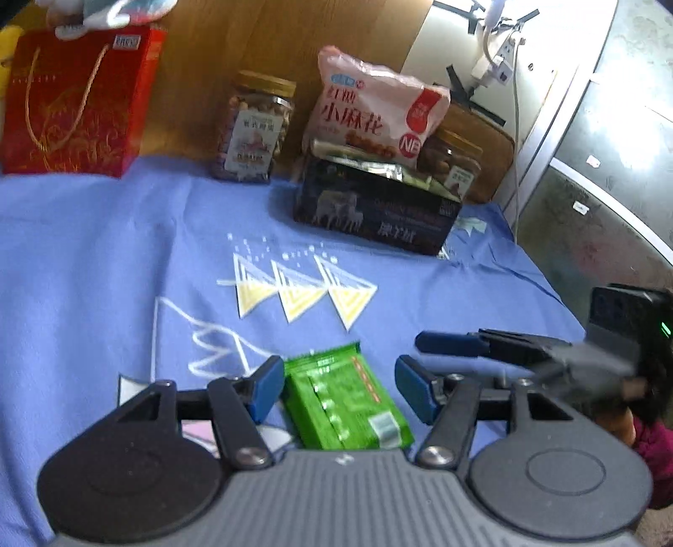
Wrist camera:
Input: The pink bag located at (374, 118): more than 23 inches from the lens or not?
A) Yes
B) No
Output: B)
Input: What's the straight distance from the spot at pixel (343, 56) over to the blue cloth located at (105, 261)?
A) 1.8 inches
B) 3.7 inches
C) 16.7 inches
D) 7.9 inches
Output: C)
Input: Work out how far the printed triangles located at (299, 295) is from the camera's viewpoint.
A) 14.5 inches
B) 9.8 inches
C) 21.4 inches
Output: B)
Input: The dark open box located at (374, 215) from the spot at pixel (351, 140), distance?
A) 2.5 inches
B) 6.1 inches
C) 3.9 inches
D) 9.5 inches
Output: B)
